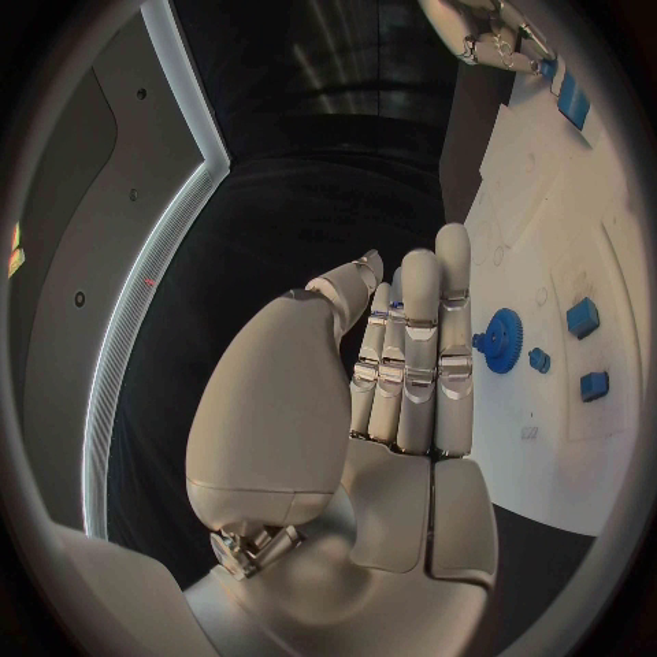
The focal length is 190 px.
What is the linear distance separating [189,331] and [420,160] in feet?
4.87

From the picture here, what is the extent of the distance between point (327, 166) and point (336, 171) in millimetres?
75

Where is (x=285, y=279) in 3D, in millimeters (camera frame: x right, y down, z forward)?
(-200, -179, 787)

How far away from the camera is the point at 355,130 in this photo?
0.81m

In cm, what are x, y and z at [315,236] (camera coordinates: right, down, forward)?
(-7.3, -35.2, 81.7)

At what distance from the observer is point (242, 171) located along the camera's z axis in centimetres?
112.3

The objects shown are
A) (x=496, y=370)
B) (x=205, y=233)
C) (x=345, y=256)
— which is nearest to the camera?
(x=496, y=370)

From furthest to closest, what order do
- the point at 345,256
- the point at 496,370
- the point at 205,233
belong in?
1. the point at 205,233
2. the point at 345,256
3. the point at 496,370

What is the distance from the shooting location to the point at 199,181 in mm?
1051

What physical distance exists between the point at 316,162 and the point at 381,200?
0.49 m

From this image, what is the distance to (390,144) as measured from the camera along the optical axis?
2.637 ft

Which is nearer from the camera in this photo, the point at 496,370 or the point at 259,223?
the point at 496,370

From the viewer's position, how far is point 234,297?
0.82 metres

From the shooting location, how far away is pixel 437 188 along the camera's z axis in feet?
2.56

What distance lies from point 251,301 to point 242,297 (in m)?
0.06

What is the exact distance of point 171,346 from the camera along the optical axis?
82.9 cm

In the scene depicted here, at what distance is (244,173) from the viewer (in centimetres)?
111.2

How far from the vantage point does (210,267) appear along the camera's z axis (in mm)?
918

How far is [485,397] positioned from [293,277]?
743 mm

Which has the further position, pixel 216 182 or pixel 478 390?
pixel 216 182

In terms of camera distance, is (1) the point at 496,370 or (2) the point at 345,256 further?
(2) the point at 345,256

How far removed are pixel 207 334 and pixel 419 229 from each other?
1.08 m

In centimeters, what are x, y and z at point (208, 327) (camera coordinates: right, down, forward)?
(-61.0, -1.3, 80.9)
